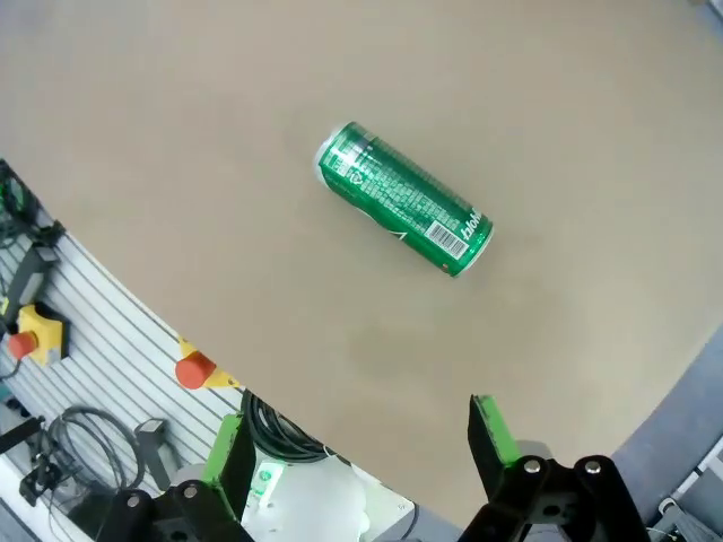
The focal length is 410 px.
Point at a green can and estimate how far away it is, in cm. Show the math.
Position in the image: (359, 166)
Endpoints: (324, 141), (479, 253)
Apparent span = √((479 - 324)² + (253 - 141)²) = 191 px
Actual span ≈ 13.4 cm
Distance from the camera = focal length × actual span / apparent span = 410 × 13.4 / 191 = 28.8 cm
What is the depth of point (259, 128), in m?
0.323
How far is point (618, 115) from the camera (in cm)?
28.7
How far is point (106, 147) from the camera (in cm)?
34.0
